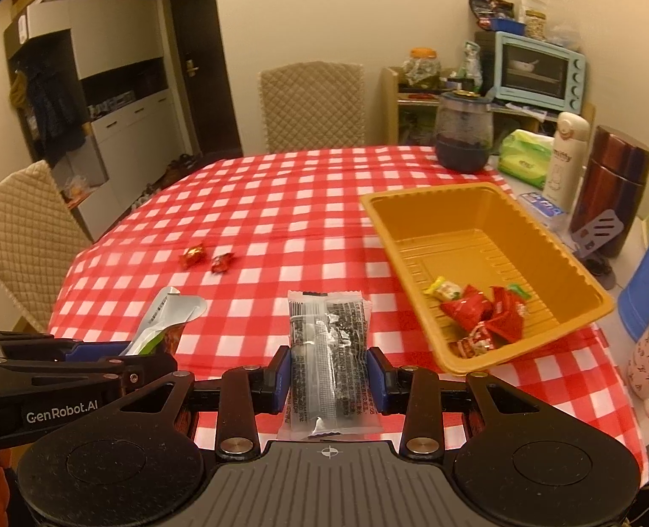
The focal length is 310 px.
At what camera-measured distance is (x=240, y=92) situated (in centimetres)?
135.4

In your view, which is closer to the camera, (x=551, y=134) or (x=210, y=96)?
(x=551, y=134)

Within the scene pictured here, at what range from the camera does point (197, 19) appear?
2.25 meters

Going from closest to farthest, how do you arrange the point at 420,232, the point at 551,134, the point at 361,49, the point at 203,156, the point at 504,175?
the point at 420,232 → the point at 504,175 → the point at 551,134 → the point at 361,49 → the point at 203,156

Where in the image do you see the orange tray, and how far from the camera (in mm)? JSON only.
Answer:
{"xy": [555, 256], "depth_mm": 297}

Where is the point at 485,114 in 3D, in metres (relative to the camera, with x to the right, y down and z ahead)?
(0.313, -0.297, 0.519)

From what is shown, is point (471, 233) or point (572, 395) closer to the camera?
point (572, 395)

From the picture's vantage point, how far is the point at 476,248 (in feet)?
1.32

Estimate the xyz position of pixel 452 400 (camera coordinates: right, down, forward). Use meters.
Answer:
(0.038, 0.040, 0.082)

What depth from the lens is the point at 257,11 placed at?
1.09 meters

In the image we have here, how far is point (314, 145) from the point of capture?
127.1 centimetres

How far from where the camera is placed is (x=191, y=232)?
1.647ft

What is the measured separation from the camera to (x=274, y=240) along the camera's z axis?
17.94 inches

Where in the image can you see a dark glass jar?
(464, 133)

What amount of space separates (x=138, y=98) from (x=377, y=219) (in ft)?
9.87

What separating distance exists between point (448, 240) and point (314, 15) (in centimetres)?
129.7

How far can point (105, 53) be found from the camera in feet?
5.25

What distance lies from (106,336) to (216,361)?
18.0cm

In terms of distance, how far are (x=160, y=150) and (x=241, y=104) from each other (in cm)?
163.6
